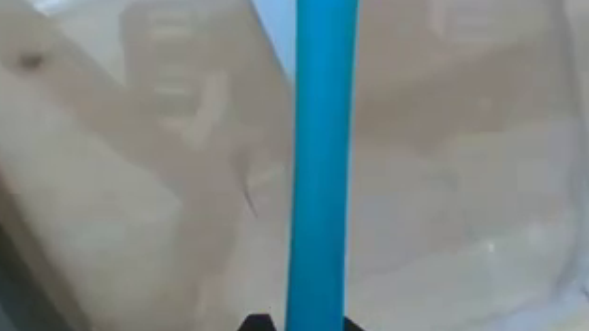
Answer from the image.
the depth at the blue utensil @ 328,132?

Somewhere near 2.6 inches.

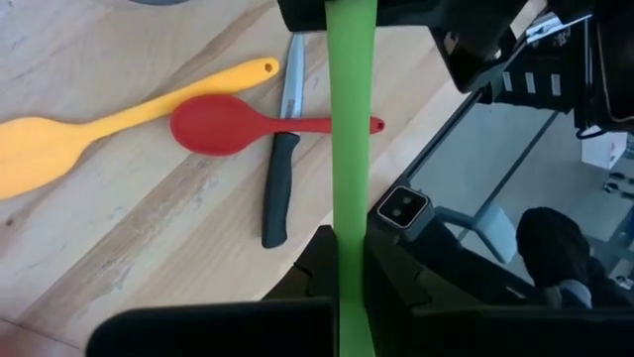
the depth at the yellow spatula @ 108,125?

Somewhere near 7.9 inches.

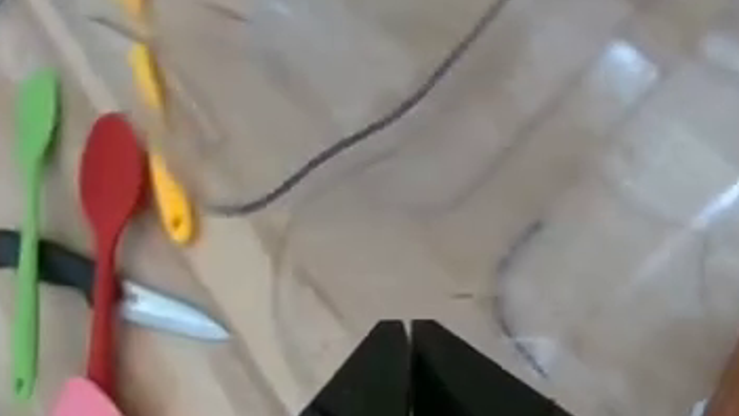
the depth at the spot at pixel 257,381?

Somewhere near 12.0 inches.

